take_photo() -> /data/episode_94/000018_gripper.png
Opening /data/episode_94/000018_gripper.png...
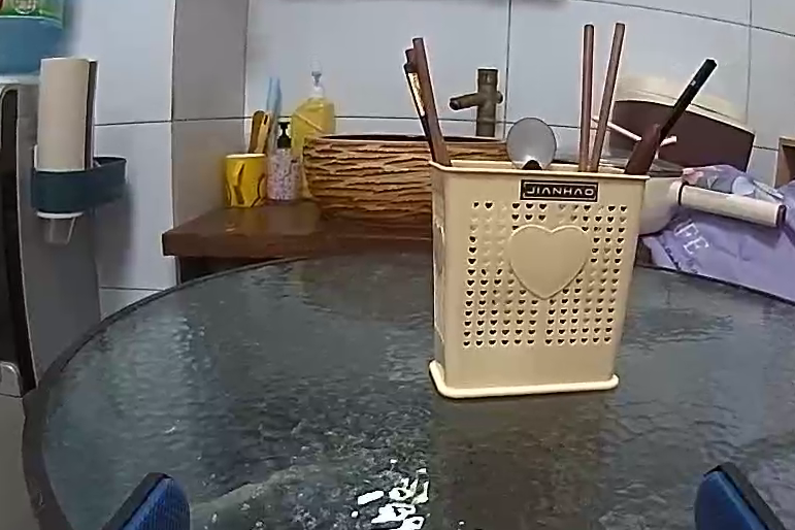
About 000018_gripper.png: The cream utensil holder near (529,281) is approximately 13.5 cm in width.
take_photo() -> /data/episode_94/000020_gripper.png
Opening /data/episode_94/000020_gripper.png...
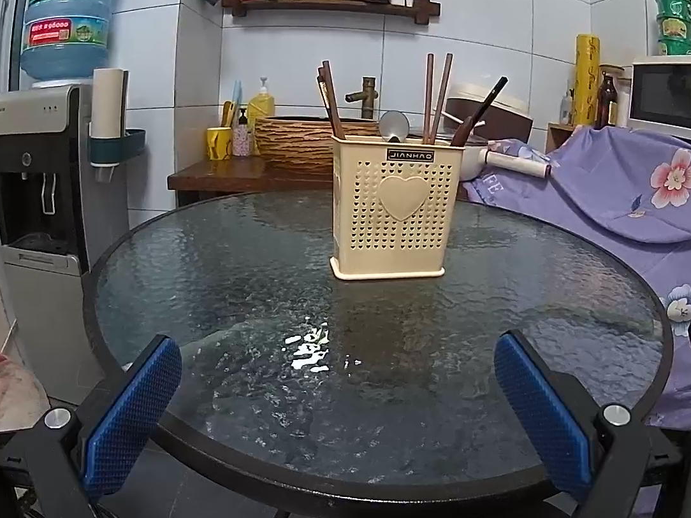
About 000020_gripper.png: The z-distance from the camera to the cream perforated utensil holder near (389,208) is 41.8 cm.
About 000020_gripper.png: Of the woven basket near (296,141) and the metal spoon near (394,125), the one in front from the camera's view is the metal spoon.
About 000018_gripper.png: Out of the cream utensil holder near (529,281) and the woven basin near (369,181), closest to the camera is the cream utensil holder.
